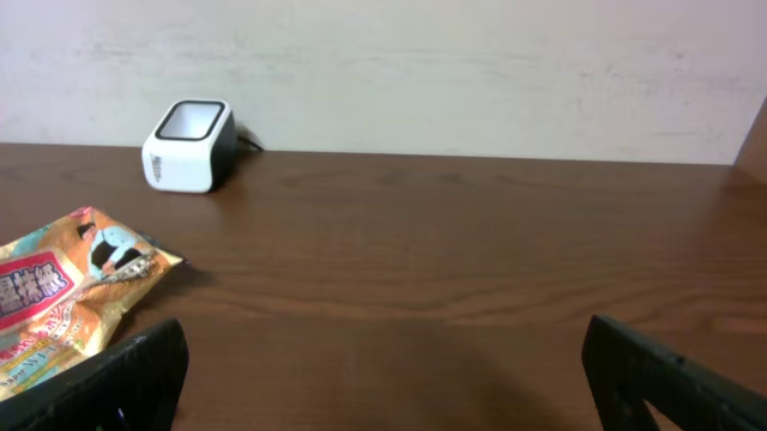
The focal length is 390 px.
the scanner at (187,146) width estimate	12.6 cm
